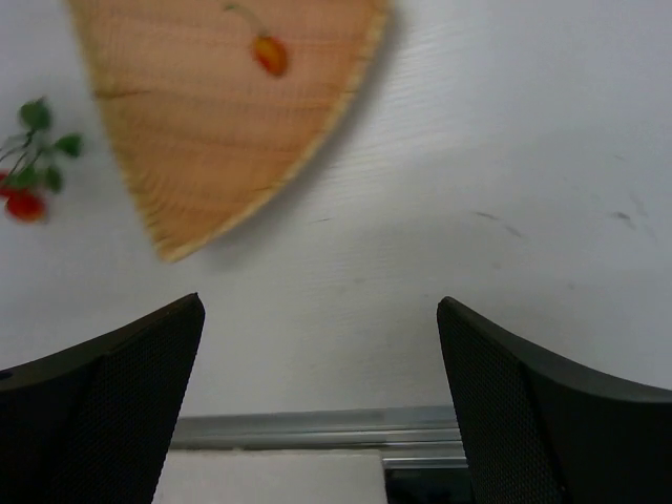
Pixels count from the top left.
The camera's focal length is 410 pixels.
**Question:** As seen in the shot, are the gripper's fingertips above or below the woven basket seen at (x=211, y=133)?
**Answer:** below

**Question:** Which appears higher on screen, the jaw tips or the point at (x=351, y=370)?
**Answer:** the jaw tips

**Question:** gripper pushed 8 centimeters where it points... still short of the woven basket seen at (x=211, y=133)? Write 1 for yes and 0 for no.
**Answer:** 1

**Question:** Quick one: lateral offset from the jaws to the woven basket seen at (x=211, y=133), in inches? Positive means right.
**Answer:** -3.2

